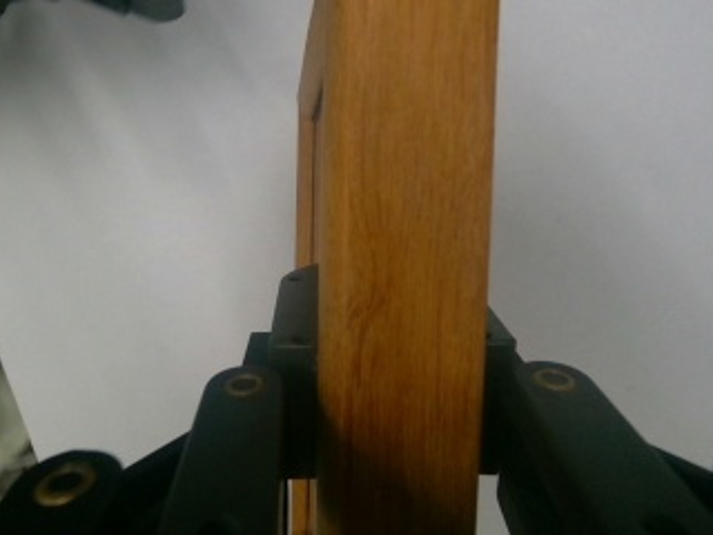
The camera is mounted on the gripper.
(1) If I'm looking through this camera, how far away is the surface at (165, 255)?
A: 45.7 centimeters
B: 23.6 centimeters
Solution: B
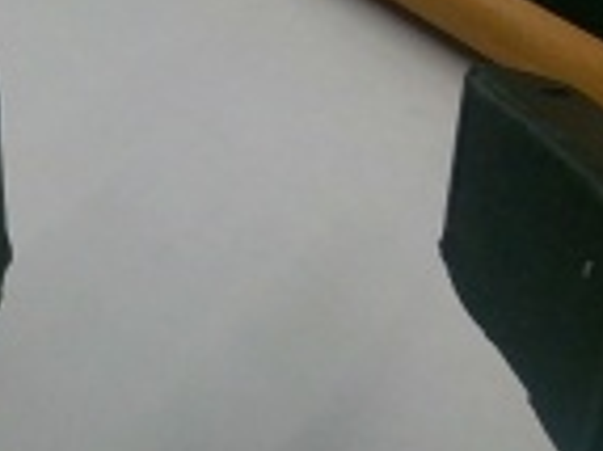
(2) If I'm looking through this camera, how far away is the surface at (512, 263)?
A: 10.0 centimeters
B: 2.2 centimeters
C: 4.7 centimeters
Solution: A
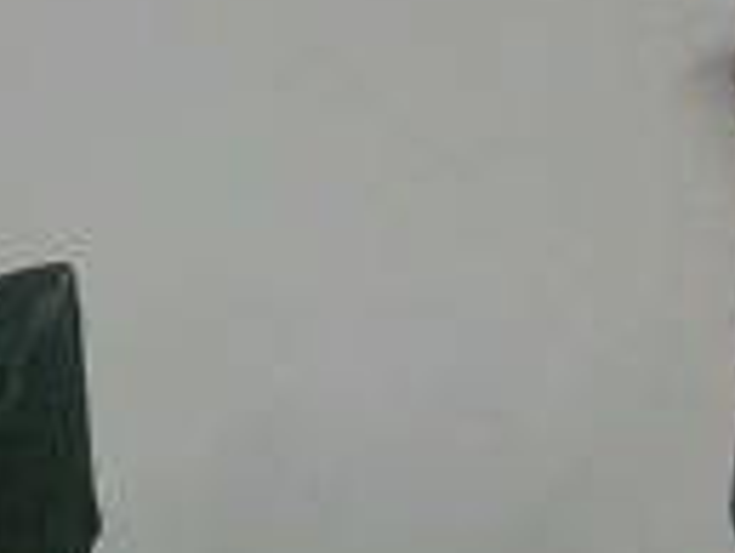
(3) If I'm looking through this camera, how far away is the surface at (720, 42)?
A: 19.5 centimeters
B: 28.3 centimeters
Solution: B
